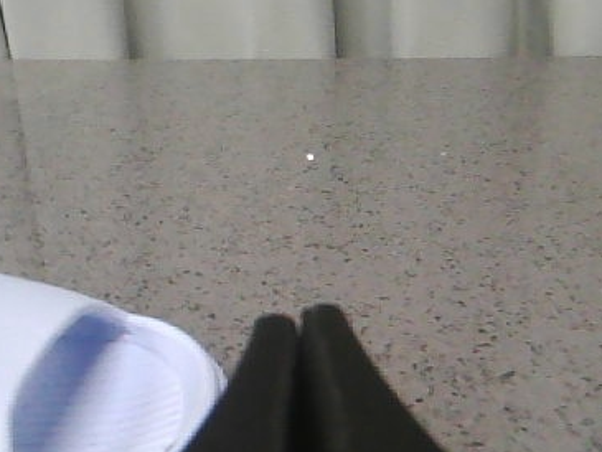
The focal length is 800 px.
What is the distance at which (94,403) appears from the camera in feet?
0.797

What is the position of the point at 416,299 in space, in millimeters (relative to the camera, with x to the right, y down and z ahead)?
(44, 28, 311)

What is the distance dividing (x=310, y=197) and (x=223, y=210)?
0.044 metres

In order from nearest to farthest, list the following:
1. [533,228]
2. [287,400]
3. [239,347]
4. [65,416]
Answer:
[287,400] < [65,416] < [239,347] < [533,228]

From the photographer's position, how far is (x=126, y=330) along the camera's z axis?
0.263 m

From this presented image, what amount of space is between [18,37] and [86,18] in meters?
0.059

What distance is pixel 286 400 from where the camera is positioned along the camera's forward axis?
90 millimetres

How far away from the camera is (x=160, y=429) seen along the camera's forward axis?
22.3 centimetres

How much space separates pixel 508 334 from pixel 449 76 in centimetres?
31.9

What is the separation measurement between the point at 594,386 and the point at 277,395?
199mm

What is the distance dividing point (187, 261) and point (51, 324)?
0.116 metres

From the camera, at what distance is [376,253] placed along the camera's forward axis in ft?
1.127

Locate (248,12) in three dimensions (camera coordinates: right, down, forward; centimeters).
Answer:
(-4.1, -16.7, 62.0)

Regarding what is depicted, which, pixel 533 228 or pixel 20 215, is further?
pixel 20 215

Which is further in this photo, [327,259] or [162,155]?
[162,155]

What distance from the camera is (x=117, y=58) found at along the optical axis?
64.3 centimetres

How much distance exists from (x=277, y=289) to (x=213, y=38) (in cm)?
36.6

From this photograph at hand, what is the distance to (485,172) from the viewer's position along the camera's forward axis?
417 millimetres

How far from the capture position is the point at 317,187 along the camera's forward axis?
40.6cm

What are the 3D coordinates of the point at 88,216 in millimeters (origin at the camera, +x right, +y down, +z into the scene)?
(-101, -4, 385)

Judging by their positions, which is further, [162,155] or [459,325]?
[162,155]

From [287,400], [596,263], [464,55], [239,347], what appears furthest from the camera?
[464,55]

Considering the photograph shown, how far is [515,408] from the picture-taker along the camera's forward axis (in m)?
0.255
